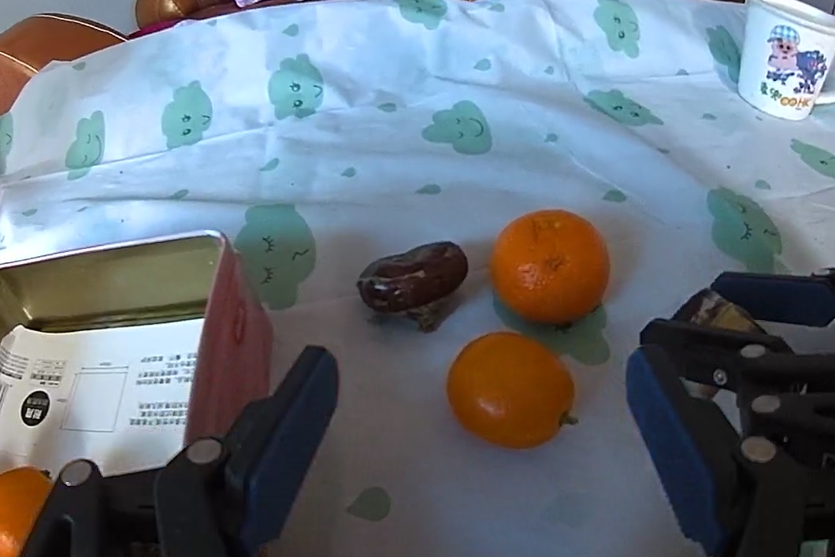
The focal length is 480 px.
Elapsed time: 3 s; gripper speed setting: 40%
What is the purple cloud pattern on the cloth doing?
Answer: The clouds on the cloth are green, not purple, and some of them are smiling.
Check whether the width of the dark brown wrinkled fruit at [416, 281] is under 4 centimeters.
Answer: yes
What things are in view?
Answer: Orange fruits, brown wrinkled object, pink metal box, white cup, patterned cloth, gripper
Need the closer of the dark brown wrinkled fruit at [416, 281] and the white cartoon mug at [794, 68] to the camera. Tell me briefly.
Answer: The dark brown wrinkled fruit is the nearer one.
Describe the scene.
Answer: A dark gripper with blue pads reaches over a white cloth printed with green smiling clouds. Orange citrus fruits and a dark brown, wrinkled object lie on the cloth. An open pink metal box is on the left, and a white cup with a cartoon print stands at the top right.
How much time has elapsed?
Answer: The elapsed time is 3 s.
